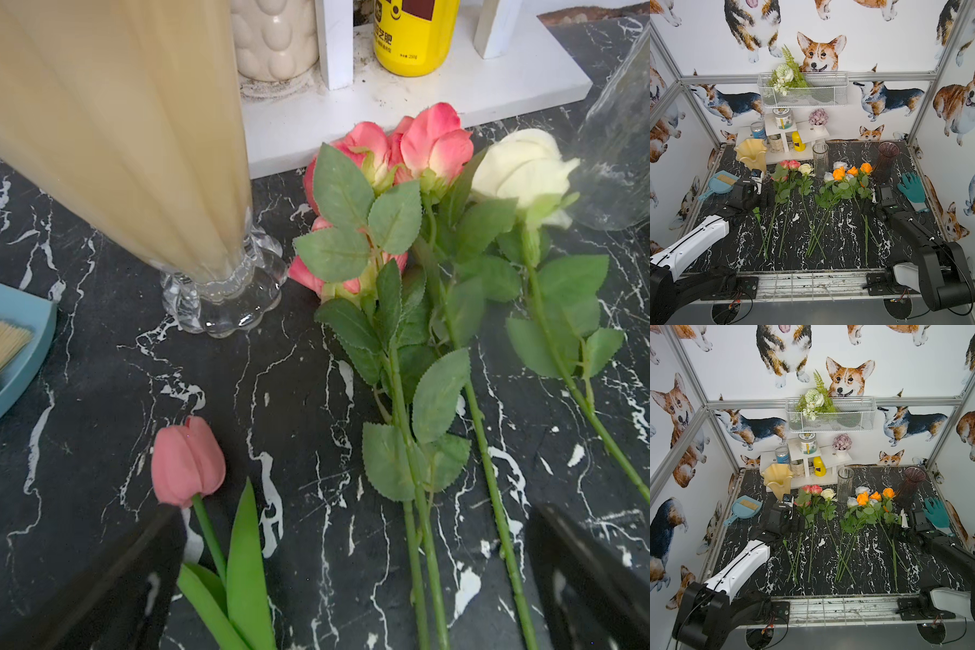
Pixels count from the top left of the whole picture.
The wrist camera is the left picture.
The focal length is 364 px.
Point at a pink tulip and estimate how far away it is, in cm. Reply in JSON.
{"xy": [185, 460], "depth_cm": 19.4}
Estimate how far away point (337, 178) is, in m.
0.24
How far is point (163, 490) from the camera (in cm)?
19.2
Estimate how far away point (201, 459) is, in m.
0.20
